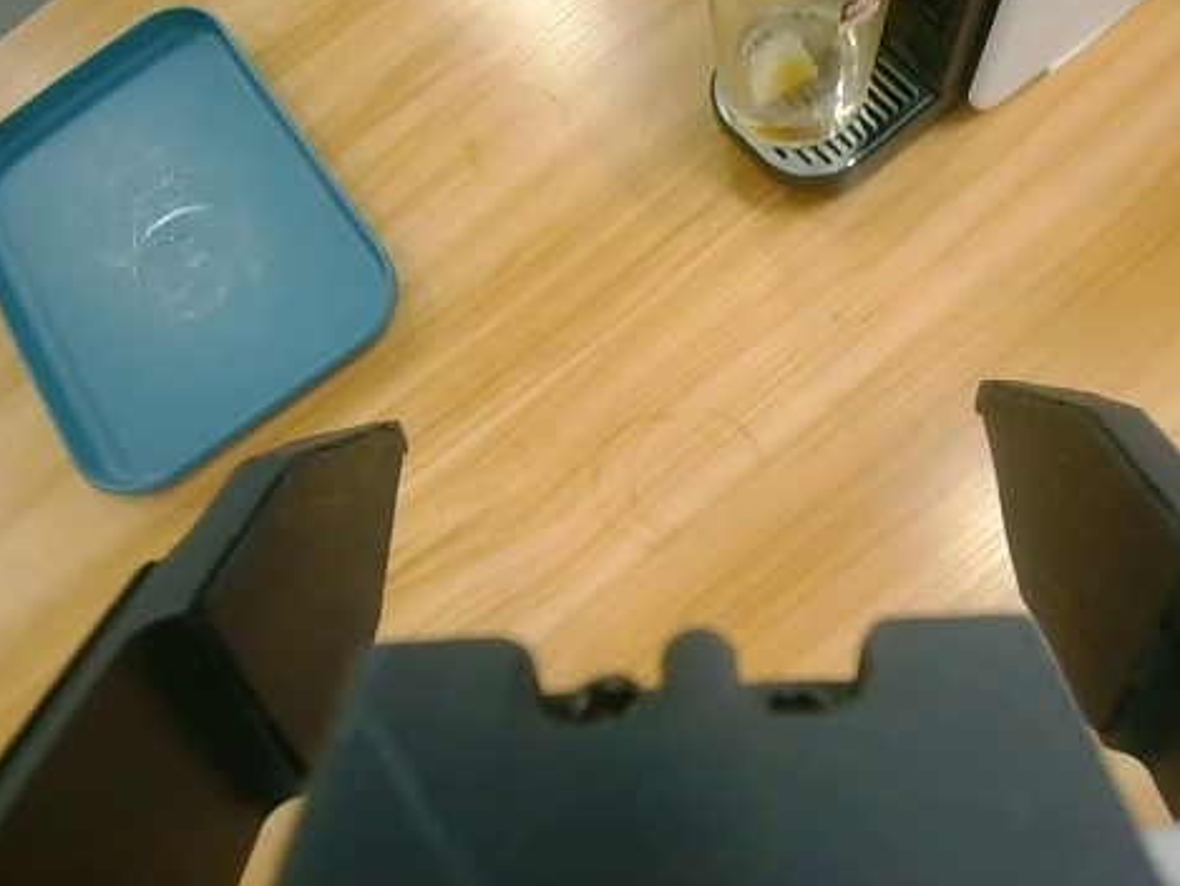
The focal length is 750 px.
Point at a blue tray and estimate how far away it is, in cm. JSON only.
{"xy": [182, 270], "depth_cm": 37.2}
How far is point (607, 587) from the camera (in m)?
0.320
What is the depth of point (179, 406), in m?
0.356
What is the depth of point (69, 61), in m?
0.413
